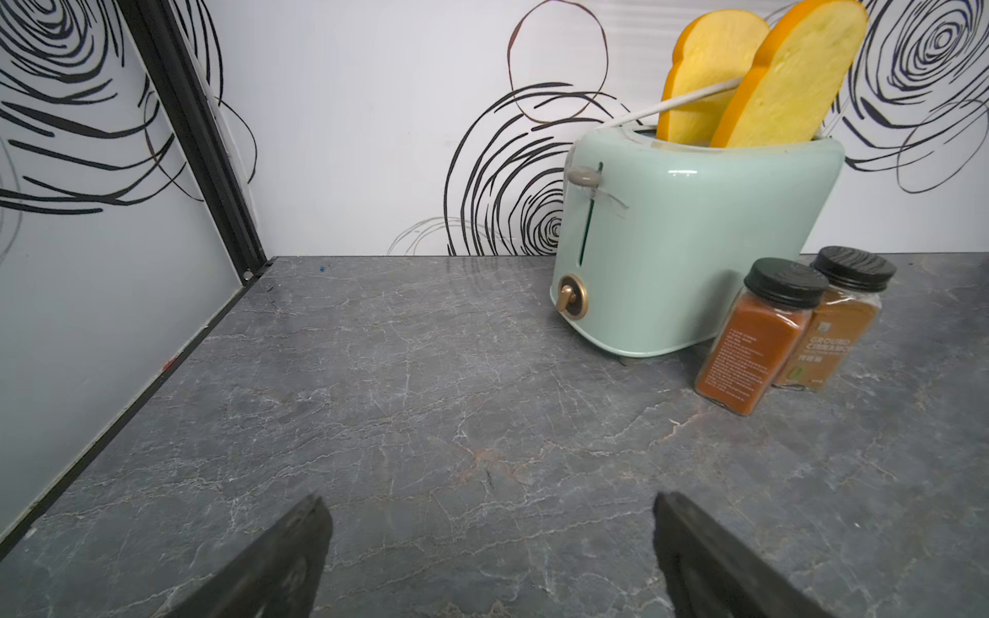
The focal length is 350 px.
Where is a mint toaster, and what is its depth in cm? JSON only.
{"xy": [675, 213], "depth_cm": 22.7}
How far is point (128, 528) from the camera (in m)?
0.196
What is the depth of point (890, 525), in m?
0.204
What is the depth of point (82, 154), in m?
0.287
